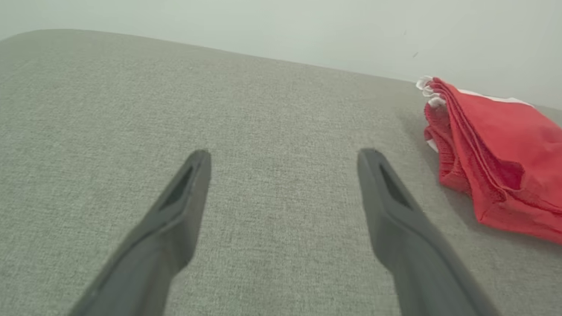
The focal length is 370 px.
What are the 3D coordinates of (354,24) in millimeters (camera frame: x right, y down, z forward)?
(133, -239, 634)

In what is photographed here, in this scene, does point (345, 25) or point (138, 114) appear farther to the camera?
point (345, 25)

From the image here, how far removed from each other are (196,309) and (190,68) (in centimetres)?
28.7

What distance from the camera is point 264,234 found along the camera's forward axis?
0.761 ft

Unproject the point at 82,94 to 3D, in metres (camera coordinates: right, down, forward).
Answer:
(-0.179, -0.057, 0.322)

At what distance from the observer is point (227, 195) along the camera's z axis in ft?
0.821

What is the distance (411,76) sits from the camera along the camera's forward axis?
68.8cm

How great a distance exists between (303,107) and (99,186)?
7.92 inches

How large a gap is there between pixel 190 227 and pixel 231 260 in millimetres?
134

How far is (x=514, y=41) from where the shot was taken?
25.58 inches

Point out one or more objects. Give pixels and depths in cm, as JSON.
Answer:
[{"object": "garment", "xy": [525, 163], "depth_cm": 27.2}]

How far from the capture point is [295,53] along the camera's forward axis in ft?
2.173

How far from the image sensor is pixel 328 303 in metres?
0.206

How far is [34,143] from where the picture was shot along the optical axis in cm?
26.2

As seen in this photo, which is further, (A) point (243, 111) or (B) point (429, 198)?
(A) point (243, 111)

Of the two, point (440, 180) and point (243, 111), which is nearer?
point (440, 180)

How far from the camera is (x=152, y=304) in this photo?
0.073 metres

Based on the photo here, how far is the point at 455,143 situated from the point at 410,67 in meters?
0.435
